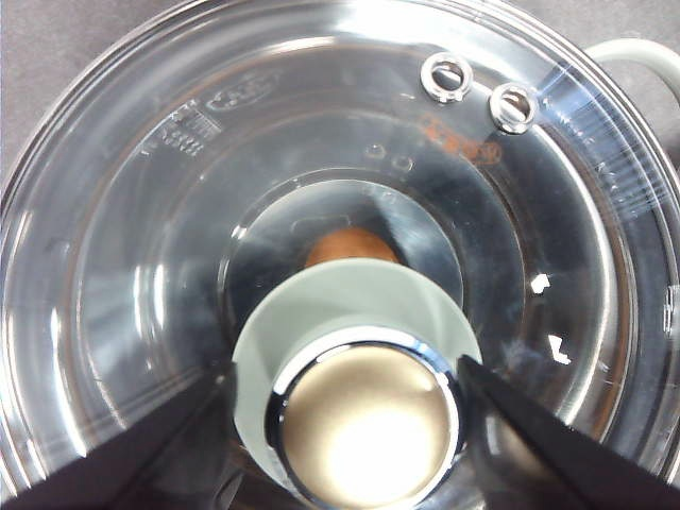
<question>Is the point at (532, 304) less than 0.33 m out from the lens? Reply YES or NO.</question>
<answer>YES</answer>
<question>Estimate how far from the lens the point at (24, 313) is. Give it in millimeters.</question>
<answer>164 mm</answer>
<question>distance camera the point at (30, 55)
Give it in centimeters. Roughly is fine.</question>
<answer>28 cm</answer>
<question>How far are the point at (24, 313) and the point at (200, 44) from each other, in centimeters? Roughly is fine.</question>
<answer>11 cm</answer>
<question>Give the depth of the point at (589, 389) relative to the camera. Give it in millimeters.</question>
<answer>198 mm</answer>
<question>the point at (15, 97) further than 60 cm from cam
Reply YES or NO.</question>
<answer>NO</answer>
